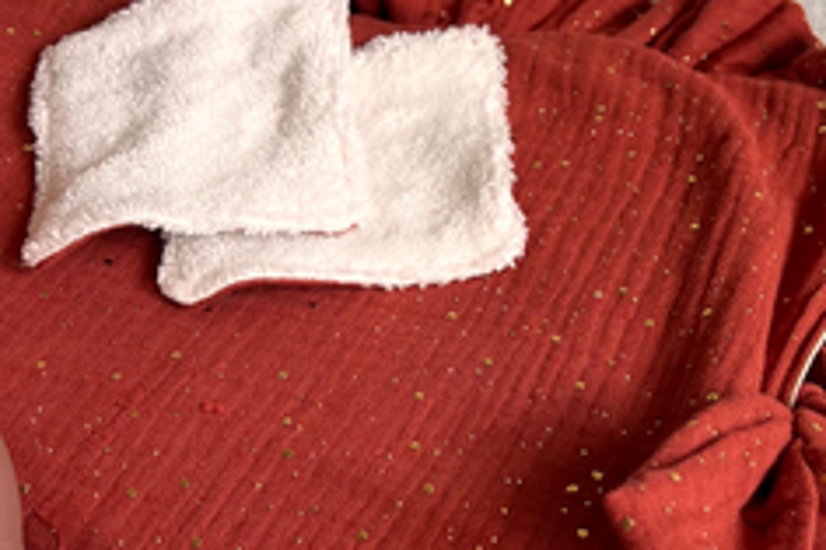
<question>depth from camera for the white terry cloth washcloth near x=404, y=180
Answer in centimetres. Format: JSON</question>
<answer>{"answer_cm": 63.8}</answer>
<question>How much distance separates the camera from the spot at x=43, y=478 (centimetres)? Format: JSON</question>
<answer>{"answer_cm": 56.6}</answer>
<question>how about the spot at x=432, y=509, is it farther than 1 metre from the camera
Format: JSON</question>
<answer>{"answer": false}</answer>
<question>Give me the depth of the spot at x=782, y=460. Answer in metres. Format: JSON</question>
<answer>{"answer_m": 0.585}</answer>
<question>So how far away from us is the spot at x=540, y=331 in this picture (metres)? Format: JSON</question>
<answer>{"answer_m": 0.606}</answer>
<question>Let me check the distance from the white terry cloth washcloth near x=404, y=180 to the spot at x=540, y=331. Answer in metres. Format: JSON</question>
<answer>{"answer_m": 0.068}</answer>
